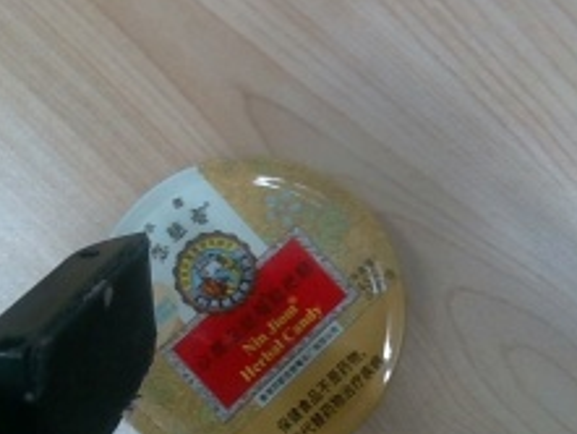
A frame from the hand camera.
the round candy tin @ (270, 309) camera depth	12.5 centimetres.
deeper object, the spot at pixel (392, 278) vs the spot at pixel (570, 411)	The spot at pixel (570, 411).
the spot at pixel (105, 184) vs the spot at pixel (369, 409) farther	The spot at pixel (105, 184).
